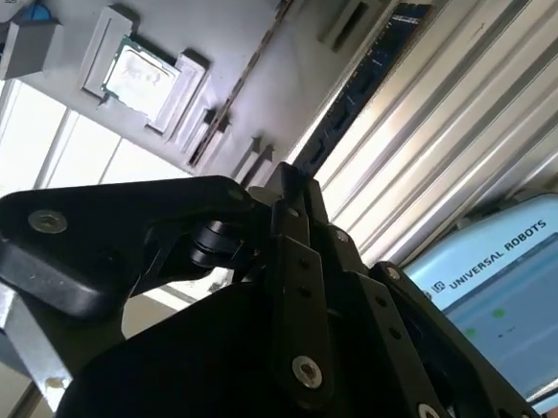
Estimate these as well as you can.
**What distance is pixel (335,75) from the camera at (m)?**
Approximately 0.238 m.

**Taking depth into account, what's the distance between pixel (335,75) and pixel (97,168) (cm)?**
It's about 18.1 cm.

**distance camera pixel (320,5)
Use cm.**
I'd say 21.7 cm.

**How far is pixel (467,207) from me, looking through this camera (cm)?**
Roughly 29.2 cm from the viewpoint.

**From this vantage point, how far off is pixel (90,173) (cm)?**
That's 27.8 cm.

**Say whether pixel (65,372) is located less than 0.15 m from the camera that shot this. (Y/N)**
Y

